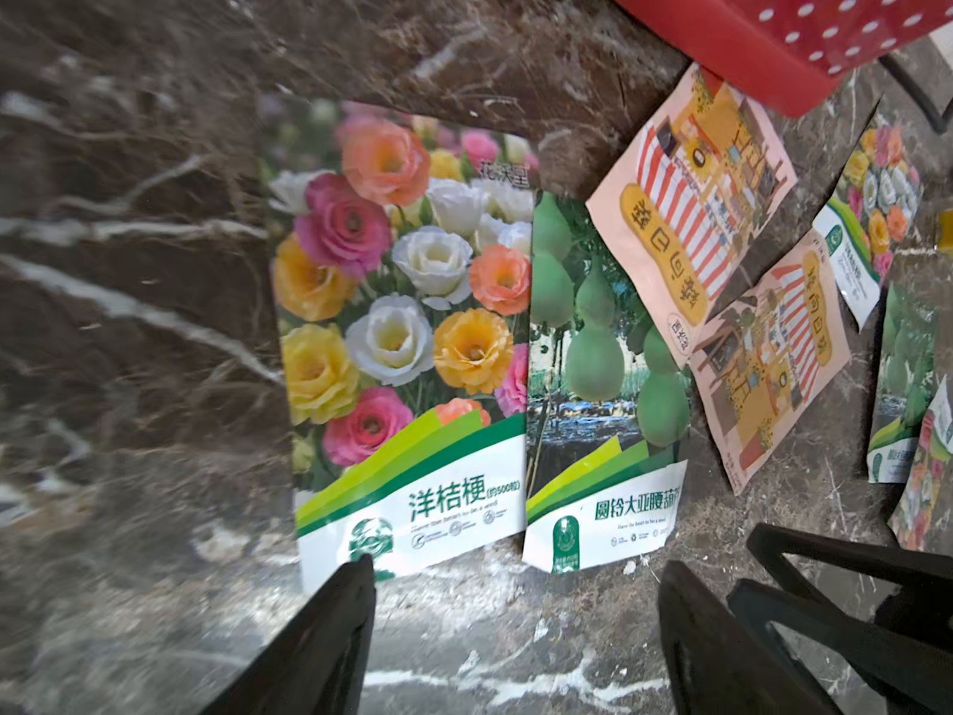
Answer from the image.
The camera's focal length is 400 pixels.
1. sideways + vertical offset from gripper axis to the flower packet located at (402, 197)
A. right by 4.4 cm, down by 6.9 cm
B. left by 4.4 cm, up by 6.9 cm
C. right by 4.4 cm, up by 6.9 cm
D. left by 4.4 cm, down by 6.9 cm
B
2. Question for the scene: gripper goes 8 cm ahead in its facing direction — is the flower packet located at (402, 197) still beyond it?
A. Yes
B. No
A
